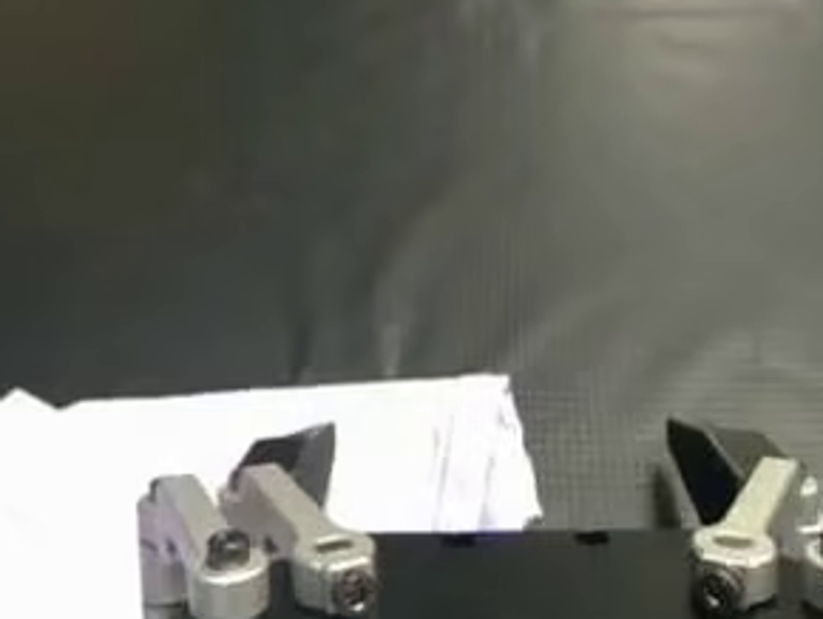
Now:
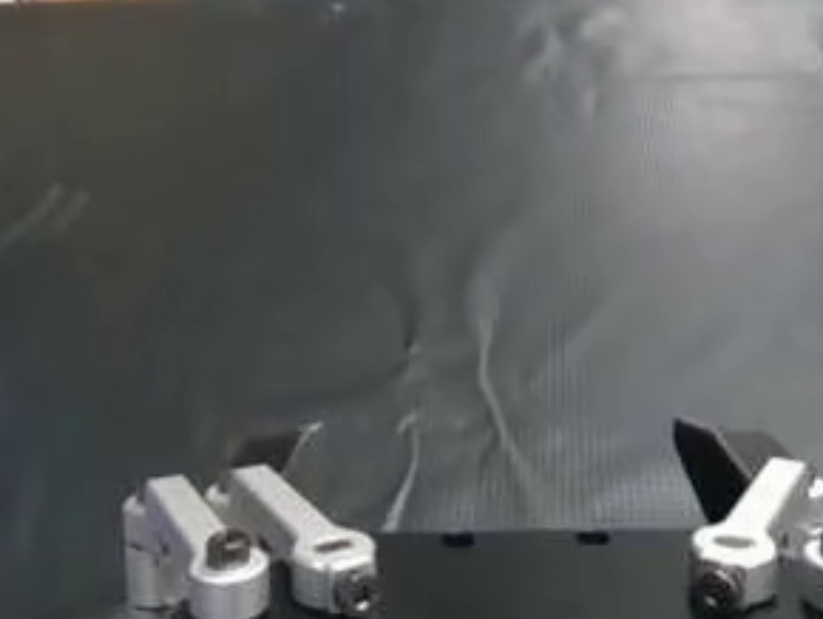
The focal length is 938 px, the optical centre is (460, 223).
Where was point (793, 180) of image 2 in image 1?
[769, 141]
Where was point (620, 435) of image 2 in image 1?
[556, 485]
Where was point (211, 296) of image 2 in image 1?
[74, 298]
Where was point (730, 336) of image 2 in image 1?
[693, 348]
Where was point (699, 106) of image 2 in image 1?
[661, 47]
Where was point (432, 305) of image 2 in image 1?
[338, 308]
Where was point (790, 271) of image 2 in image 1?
[765, 260]
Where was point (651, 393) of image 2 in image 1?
[595, 426]
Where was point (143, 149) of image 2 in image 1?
[10, 104]
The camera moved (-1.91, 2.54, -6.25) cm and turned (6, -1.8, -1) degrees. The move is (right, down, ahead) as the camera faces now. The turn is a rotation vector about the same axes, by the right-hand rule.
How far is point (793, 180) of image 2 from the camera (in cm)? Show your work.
Same point in image 1: (769, 141)
Lens distortion: small
With the camera's turn undone = (769, 141) rotated by (-6, 1.8, 1) degrees = (801, 245)
Shift in y = 245 - 180 = 65 px
Pixels from centre = 245 - 223 = 22 px
Depth = (focal length * move down - pixels from centre * move ahead) / shift = (938 * 2.54 - 22 * (-6.25)) / 65 = (2382.52 - (-137.5)) / 65 = 2520.02 / 65 = 38.8 cm
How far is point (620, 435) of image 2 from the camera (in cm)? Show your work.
Same point in image 1: (556, 485)
Lens distortion: small
With the camera's turn undone = (556, 485) rotated by (-6, 1.8, 1) degrees = (584, 598)
Shift in y = 598 - 435 = 163 px
Pixels from centre = 598 - 223 = 375 px
Depth = (focal length * move down - pixels from centre * move ahead) / shift = (938 * 2.54 - 375 * (-6.25)) / 163 = (2382.52 - (-2343.75)) / 163 = 4726.27 / 163 = 29.0 cm
